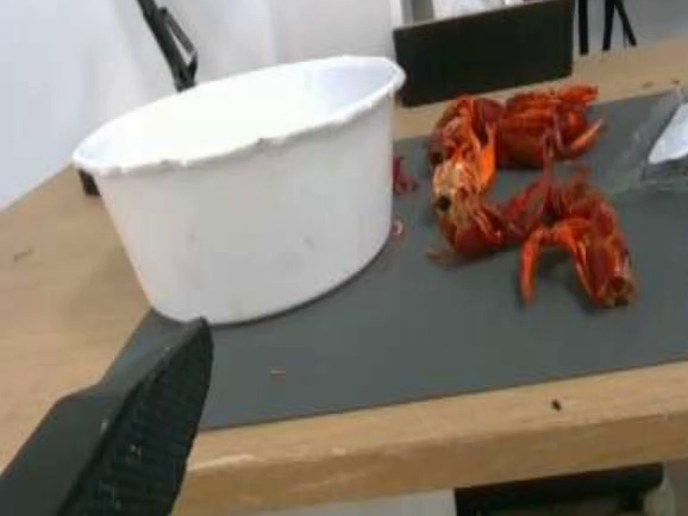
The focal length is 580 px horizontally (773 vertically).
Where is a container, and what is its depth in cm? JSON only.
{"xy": [246, 182], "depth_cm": 32.7}
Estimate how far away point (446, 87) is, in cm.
75.6
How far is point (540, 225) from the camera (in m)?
0.400
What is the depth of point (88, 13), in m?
0.832
